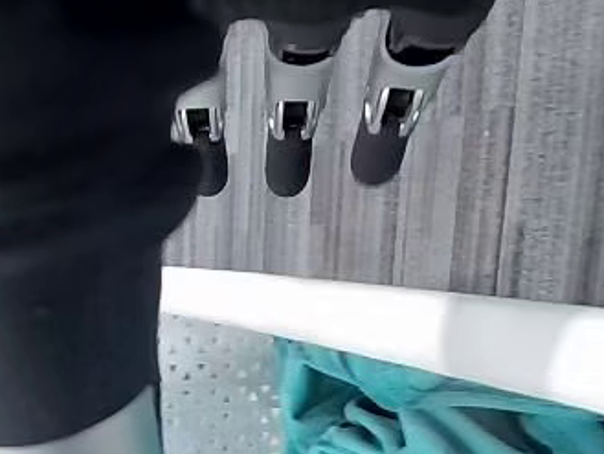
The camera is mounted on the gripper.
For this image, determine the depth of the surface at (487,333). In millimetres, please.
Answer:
about 128 mm
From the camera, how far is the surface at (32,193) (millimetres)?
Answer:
about 45 mm
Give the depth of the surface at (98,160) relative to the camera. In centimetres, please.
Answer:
about 4.8 cm
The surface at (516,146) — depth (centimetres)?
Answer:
about 66.6 cm
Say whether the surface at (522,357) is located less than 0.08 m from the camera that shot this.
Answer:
no
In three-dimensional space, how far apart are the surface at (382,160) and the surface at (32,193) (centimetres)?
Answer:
about 12.8 cm
